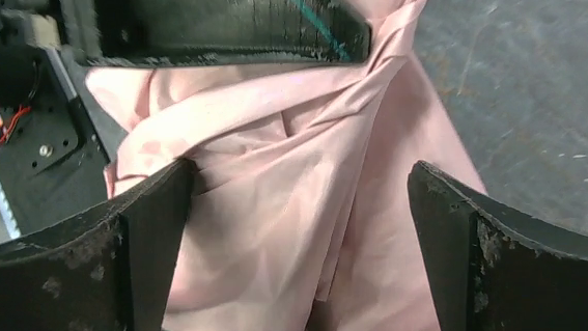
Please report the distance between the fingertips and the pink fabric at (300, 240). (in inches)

1.1 inches.

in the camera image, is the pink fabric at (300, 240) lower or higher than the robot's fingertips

Lower.

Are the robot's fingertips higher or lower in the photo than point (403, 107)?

Lower.

